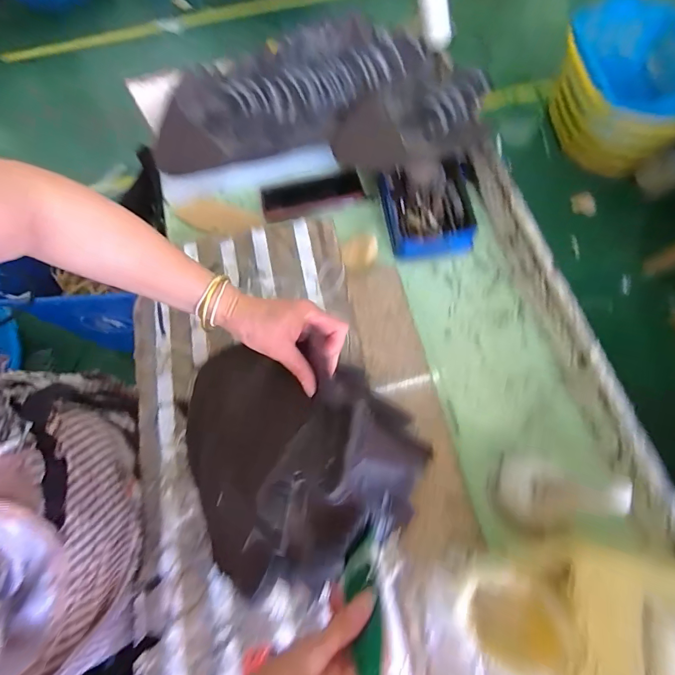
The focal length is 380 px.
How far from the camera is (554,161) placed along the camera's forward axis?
1.599 meters

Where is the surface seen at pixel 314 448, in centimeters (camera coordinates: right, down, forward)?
(-2.1, 10.0, 34.8)

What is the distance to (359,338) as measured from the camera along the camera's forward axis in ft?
1.806

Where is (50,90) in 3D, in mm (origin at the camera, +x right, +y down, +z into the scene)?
(-1573, -1356, 2107)

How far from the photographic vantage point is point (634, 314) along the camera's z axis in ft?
4.506

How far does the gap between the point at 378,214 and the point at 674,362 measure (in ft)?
4.133

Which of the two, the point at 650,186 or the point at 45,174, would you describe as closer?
the point at 45,174

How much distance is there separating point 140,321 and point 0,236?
0.251 m

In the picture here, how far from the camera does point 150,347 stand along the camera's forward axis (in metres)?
0.536

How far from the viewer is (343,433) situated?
31.6 centimetres

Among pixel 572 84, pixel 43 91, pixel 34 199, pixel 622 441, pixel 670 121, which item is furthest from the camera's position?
pixel 43 91

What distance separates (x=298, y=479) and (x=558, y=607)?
0.260 meters

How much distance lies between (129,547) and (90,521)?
0.086m

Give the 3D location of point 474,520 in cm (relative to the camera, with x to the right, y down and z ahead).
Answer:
(16.0, 21.4, 44.9)

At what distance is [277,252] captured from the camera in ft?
1.898

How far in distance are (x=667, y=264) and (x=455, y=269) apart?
1.263 m

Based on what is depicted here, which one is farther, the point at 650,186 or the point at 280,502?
the point at 650,186

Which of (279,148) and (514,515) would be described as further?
(279,148)

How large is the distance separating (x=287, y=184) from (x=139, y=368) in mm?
383

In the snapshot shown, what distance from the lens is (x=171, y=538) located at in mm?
448

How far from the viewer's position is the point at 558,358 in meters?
0.530

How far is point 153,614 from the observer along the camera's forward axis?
1.359 feet

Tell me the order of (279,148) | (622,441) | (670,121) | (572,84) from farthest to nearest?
(572,84) > (670,121) > (279,148) > (622,441)
